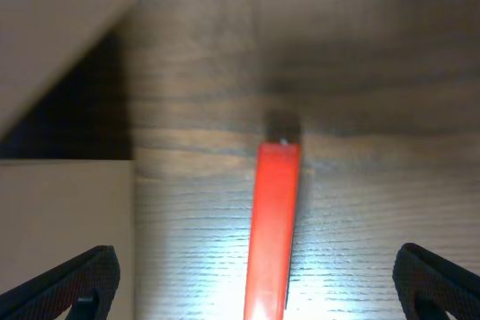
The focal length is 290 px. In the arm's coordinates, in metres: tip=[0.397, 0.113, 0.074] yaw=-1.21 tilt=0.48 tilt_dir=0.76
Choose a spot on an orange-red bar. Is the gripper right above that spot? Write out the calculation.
Orange-red bar: pixel (278, 158)
Spot straight below the gripper: (275, 231)
Offset right in the image ≈ 0.001 m
Offset up in the image ≈ 0.037 m
Image right, in the arm's axes = (cos(yaw), sin(yaw)) = (cos(-1.21), sin(-1.21)) = (0.353, -0.936)
Image up, in the arm's axes = (-sin(yaw), cos(yaw)) = (0.936, 0.353)
Move = offset right × image right + offset up × image up = 0.001 × (0.353, -0.936) + 0.037 × (0.936, 0.353) = (0.035, 0.012) m
Goal = tip + move = (0.397, 0.113) + (0.035, 0.012) = (0.432, 0.125) m
Distance to move = √(0.035² + 0.012²) = 0.037 m
Lined up (within 0.02 m)? 0.037 ≥ 0.02, so no
